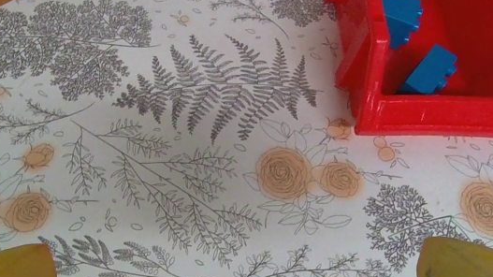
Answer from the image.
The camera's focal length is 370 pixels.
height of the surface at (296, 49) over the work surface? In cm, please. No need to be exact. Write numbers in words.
zero centimetres

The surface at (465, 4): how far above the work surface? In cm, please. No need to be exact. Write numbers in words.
three centimetres

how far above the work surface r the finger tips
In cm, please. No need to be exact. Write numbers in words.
fifteen centimetres

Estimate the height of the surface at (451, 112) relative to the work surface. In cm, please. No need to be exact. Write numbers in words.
four centimetres

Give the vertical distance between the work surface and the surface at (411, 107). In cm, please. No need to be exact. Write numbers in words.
four centimetres

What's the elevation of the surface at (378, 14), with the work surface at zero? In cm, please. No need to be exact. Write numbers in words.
eight centimetres

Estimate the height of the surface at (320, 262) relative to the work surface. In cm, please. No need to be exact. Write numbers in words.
zero centimetres

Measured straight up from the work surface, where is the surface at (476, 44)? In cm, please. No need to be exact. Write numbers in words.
three centimetres

